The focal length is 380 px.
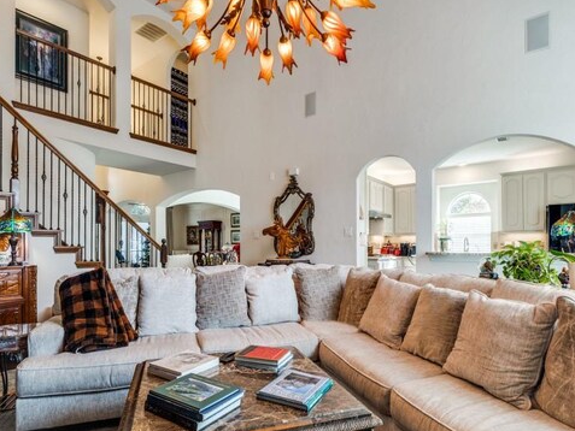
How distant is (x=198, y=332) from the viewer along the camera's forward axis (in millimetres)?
2817

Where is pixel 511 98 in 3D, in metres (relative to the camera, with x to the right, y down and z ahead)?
(2.33, -1.22, 4.01)

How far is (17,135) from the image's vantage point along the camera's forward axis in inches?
174

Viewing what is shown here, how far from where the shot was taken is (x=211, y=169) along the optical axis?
279 inches

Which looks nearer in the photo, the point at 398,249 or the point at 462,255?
the point at 462,255

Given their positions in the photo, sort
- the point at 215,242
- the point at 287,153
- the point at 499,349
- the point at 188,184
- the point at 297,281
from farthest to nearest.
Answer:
the point at 215,242
the point at 188,184
the point at 287,153
the point at 297,281
the point at 499,349

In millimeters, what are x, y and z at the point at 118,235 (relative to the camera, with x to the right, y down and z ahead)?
(-2530, 300, 5753)

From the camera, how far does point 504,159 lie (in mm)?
7050

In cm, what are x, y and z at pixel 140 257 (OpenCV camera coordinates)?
(-305, 87, 796)

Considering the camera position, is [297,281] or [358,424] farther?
[297,281]

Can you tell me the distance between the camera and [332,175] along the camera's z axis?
5492 millimetres

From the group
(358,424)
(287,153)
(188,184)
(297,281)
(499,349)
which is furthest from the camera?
(188,184)

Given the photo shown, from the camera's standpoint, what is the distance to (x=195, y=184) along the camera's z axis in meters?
7.30

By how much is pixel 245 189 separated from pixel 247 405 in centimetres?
523

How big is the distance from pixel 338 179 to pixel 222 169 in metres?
2.43

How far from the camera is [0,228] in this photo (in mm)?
3383

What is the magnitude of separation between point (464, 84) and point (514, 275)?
2639 millimetres

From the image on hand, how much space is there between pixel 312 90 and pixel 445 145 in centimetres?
224

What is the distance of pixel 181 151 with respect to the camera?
707 cm

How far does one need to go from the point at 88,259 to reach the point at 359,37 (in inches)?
198

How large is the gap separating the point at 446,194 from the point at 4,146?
7.48 m

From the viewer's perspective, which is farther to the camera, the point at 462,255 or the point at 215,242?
the point at 215,242

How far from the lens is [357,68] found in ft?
17.3
